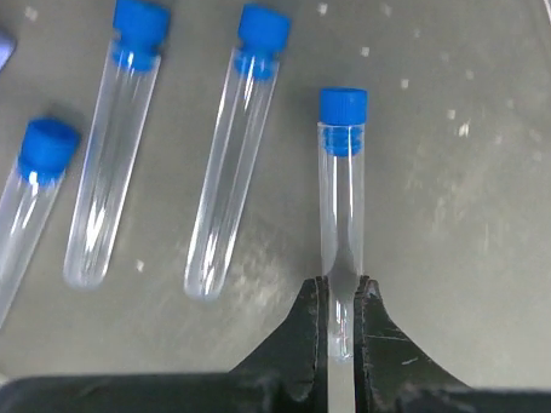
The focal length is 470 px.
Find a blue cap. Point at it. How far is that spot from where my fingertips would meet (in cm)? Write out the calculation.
Where the fingertips would meet: at (344, 293), depth ≈ 14.9 cm
Blue cap: at (264, 28), depth ≈ 12.0 cm
Forward = object depth - fingertip depth = 12.0 - 14.9 = -2.9 cm
Right of the fingertips ≈ -2.1 cm
Down from the fingertips ≈ -7.1 cm
Straight-line distance = sqrt(forward^2 + right^2 + down^2) = sqrt((-2.9)^2 + (-2.1)^2 + (-7.1)^2) = 8.0 cm
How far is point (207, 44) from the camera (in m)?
0.131
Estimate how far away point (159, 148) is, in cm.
14.2
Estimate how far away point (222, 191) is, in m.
0.147
